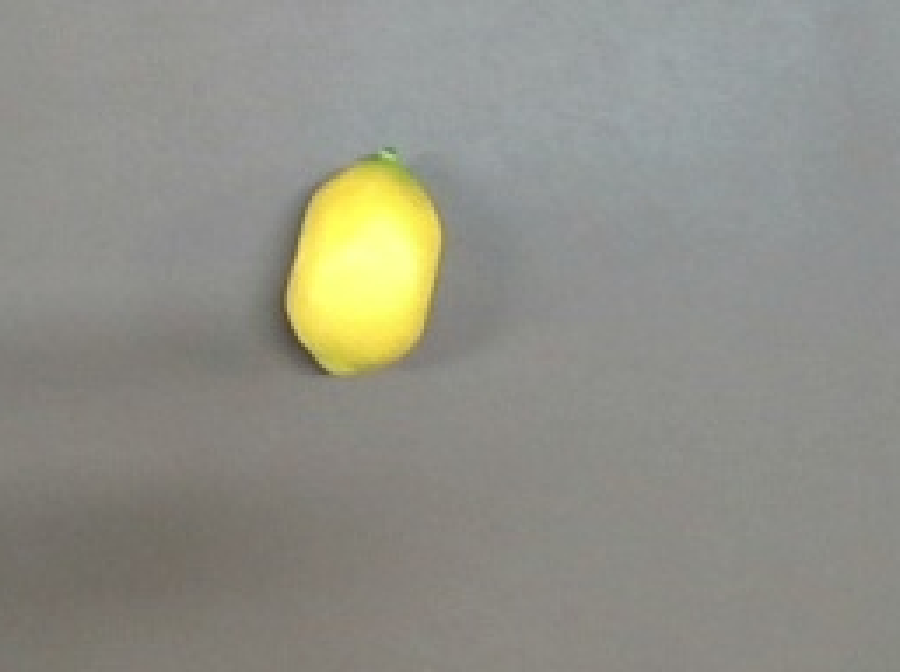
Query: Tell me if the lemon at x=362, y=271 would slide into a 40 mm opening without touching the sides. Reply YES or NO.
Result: NO
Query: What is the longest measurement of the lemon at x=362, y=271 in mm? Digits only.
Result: 91
